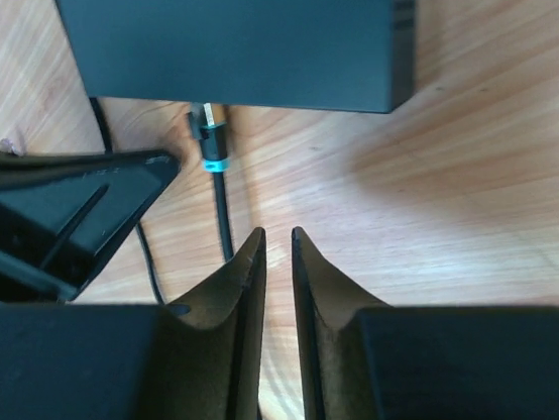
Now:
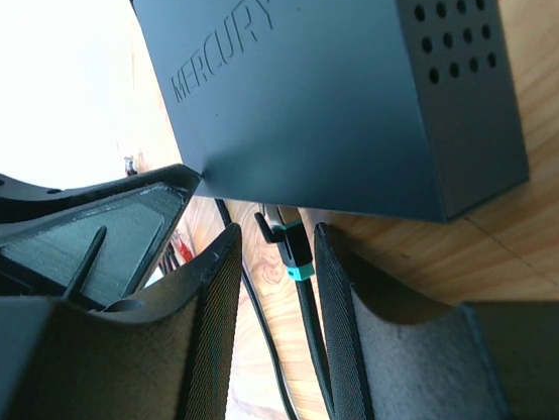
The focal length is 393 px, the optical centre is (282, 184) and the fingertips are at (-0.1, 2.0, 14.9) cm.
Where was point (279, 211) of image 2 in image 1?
[209, 111]
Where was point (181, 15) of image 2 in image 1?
out of view
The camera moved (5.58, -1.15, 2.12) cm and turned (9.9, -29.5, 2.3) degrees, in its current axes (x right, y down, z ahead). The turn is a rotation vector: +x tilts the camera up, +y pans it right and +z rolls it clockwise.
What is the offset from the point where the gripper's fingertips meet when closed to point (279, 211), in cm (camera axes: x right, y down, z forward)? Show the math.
Same point in image 1: (209, 111)
Lens distortion: small
Without the rotation = (209, 111) rotated by (-9.9, 29.5, -2.3) degrees = (416, 179)
Shift in x = 416 - 279 = 137 px
Pixels from centre = 416 - 282 = 134 px
Depth = (focal length · move right - pixels from centre · move ahead) / shift = (393 · 5.58 - 134 · 2.12) / 137 = (2192.94 - 284.08) / 137 = 1908.86 / 137 = 13.9 cm
Right of the camera = (x - centre x) · depth / focal length = (279 - 282) · 13.9 / 393 = -0.1 cm
Down from the camera = (y - centre y) · depth / focal length = (211 - 184) · 13.9 / 393 = 1.0 cm
From the fingertips = (right, down, depth) - fingertips = (-0.1, 1.0, 13.9) - (-0.1, 2.0, 14.9) = (0.0, -1.0, -1.0) cm
Would the fingertips close on that exact spot? maybe
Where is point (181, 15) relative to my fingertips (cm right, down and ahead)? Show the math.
Same point in image 1: out of view, so can't triangulate
Depth ≈ 13.8 cm
Right of the camera = (x - centre x) · depth / focal length = (181 - 282) · 13.8 / 393 = -3.5 cm
Down from the camera = (y - centre y) · depth / focal length = (15 - 184) · 13.8 / 393 = -5.9 cm
From the fingertips = (right, down, depth) - fingertips = (-3.5, -5.9, 13.8) - (-0.1, 2.0, 14.9) = (-3.4, -7.9, -1.1) cm
Would the fingertips close on that exact spot? no
